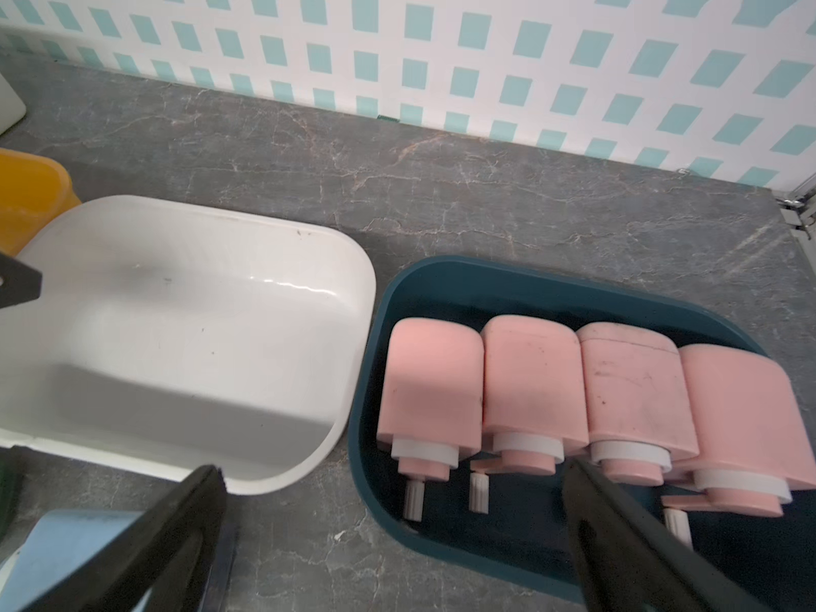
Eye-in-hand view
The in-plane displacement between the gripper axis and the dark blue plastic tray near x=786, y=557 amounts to 8.1 inches to the right and 4.2 inches down.
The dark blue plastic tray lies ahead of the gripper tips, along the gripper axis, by 1.7 inches.
